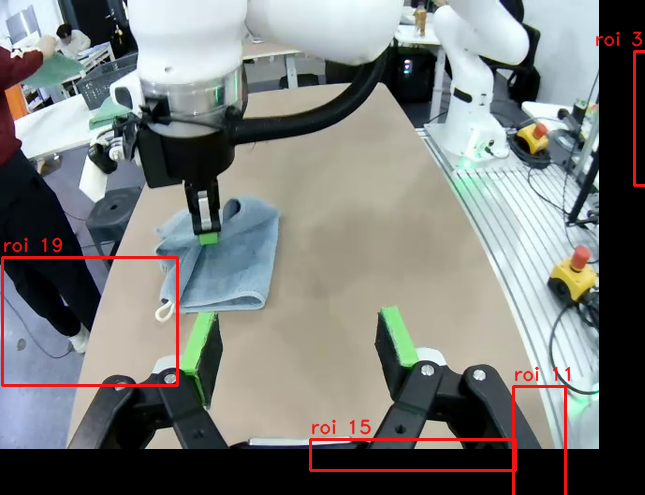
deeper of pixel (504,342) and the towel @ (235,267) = towel @ (235,267)
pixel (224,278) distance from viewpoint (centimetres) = 47.9
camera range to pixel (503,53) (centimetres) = 58.4
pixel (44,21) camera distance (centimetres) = 295.4
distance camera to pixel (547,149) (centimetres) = 83.2
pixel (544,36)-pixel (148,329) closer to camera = pixel (148,329)
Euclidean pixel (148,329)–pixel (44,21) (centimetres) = 502.5
